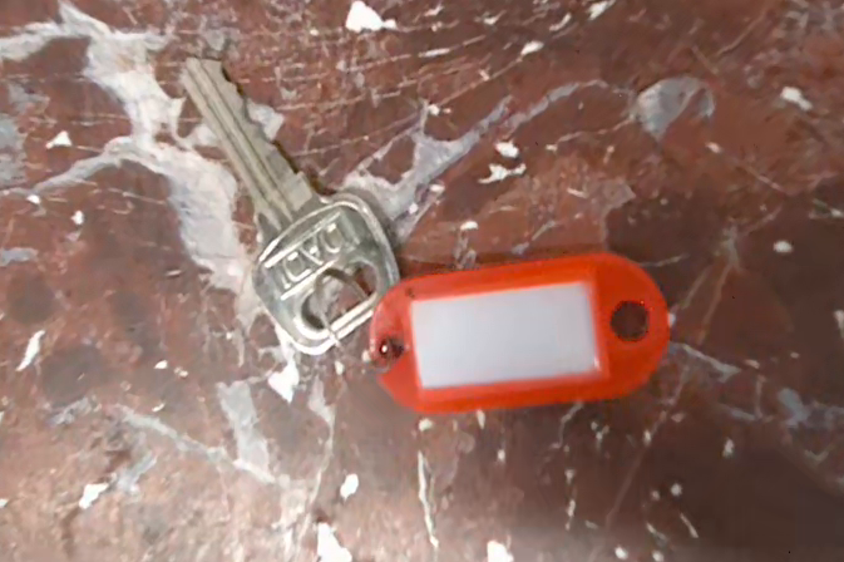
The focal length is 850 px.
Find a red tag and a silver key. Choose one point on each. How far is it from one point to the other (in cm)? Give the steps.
Red tag: at (547, 329), depth: about 13.8 cm
Silver key: at (329, 261), depth: about 14.8 cm
Gap in the image plane: about 3.8 cm
Depth gap = 14.8 - 13.8 = 1.0 cm
Total distance = sqrt(gap in the image plane^2 + depth gap^2) = sqrt(3.8^2 + 1.0^2) = 3.9 cm
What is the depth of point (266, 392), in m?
0.151
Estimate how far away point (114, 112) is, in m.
0.156
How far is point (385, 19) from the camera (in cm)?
14.6
